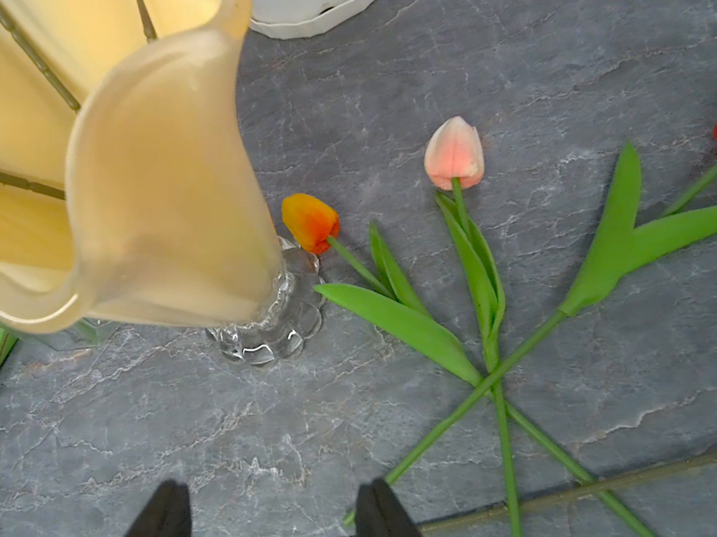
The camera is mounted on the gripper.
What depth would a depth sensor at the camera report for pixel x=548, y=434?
27.0 centimeters.
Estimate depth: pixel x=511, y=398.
27.8 centimeters.
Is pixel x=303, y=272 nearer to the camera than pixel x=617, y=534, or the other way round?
Pixel x=617, y=534.
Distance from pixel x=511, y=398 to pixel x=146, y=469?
23.8 centimeters.
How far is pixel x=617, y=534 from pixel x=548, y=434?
4.8 centimeters.
